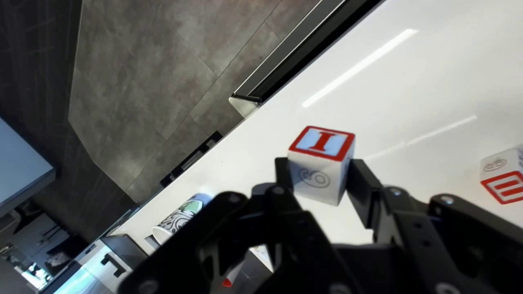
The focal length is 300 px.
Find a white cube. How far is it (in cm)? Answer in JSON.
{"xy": [320, 154], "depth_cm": 15.7}
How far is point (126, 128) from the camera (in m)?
2.45
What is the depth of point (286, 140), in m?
0.38
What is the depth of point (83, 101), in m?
2.51
